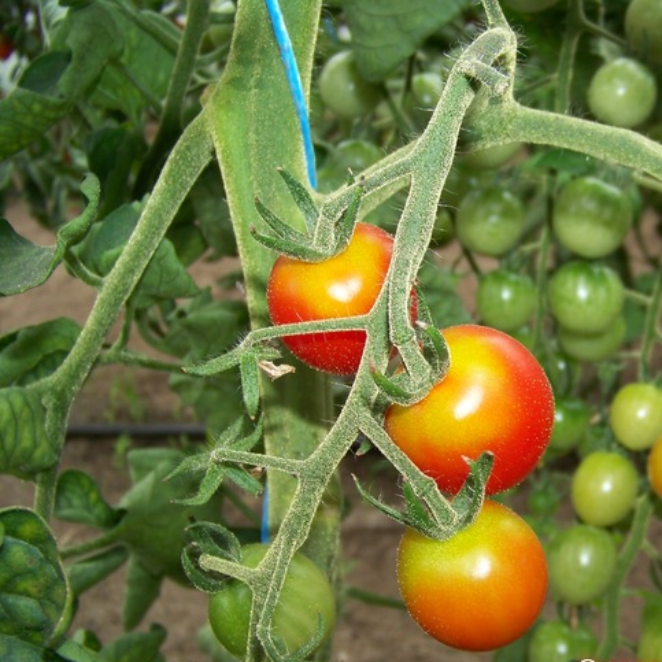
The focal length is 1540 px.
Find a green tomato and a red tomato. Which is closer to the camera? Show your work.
Green tomato: pixel (288, 611), depth ≈ 32.2 cm
Red tomato: pixel (479, 411), depth ≈ 28.9 cm
Comparison: 28.9 < 32.2
Closer to the camera: red tomato
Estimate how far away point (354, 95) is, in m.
0.477
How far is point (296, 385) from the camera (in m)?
0.358
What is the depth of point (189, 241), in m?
0.466
